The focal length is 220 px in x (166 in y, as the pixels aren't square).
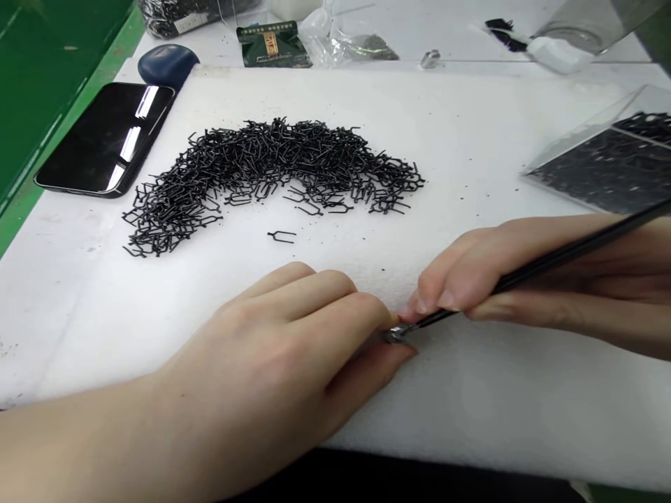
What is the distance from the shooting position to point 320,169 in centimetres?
16.8

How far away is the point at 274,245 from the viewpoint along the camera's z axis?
0.14m

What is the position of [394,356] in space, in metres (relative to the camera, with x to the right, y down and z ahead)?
(0.027, 0.068, 0.117)

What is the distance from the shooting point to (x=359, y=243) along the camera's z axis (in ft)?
0.52

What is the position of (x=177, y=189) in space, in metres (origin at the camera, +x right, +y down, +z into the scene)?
(-0.110, -0.058, 0.136)

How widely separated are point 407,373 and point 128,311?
0.550 ft

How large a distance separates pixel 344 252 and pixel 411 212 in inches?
2.50

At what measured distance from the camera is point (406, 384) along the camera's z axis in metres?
0.13

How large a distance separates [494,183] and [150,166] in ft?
0.86

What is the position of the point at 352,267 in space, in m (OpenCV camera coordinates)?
(0.010, 0.014, 0.150)

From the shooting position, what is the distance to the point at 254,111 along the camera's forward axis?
0.19 m

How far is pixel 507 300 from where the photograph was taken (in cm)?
10.0

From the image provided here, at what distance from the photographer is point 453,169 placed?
0.645 ft

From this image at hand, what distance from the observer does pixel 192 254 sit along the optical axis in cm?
13.0

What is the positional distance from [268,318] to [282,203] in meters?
0.11

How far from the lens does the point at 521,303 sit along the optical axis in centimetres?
10.0

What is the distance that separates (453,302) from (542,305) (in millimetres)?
28

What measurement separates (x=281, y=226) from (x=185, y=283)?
0.08 metres
